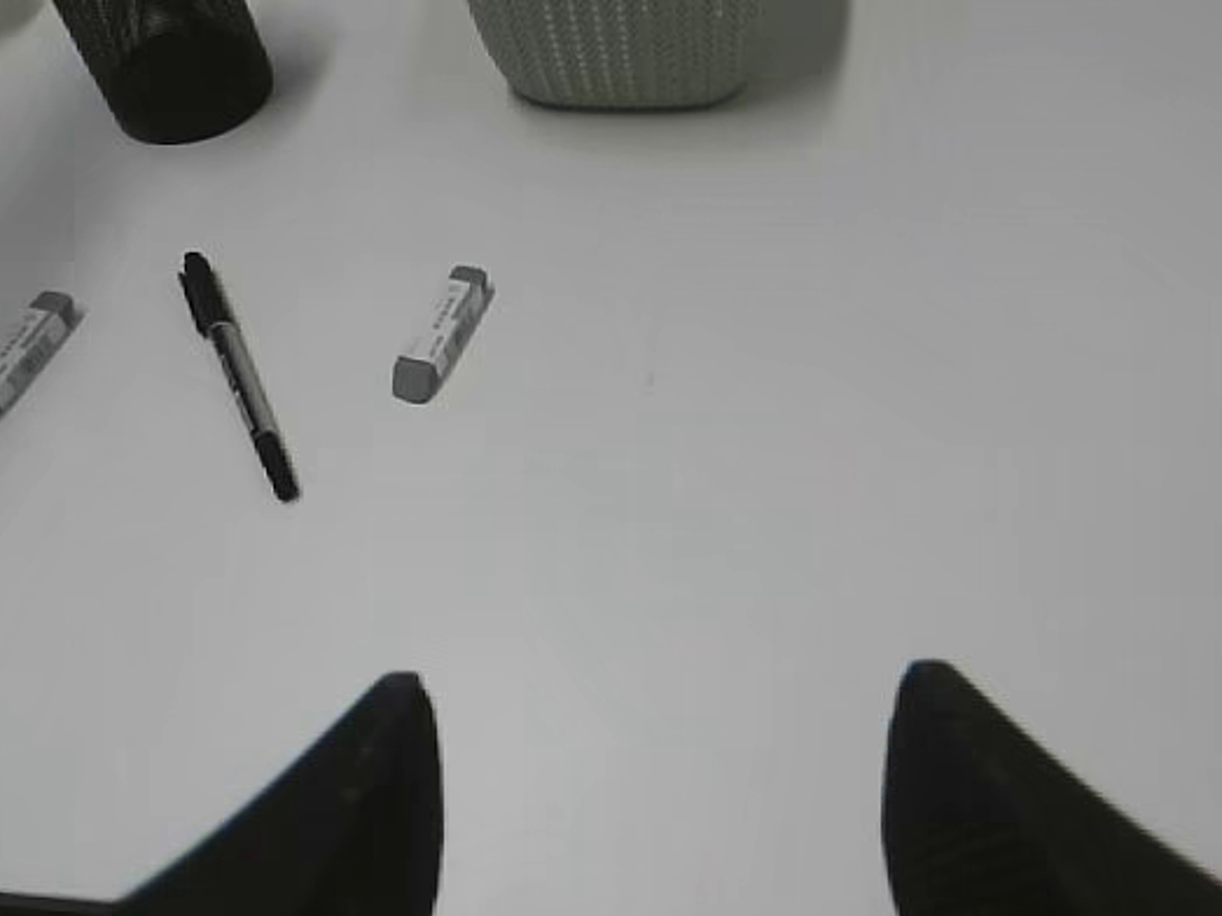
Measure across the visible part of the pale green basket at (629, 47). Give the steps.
Actual span ≈ 11.8 cm
Opposite edges: (491, 56), (758, 56)
Span in the image = 758 − 491 = 267 px
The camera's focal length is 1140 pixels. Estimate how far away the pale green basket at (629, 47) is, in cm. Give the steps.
Distance from the camera = focal length × actual span ÷ span in the image = 1140 × 11.8 ÷ 267 = 50.4 cm
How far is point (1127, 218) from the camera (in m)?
0.467
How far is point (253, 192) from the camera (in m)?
0.514
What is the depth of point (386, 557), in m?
0.399
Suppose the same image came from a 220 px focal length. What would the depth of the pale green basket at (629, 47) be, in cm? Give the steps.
Distance from the camera = focal length × actual span ÷ span in the image = 220 × 11.8 ÷ 267 = 9.7 cm
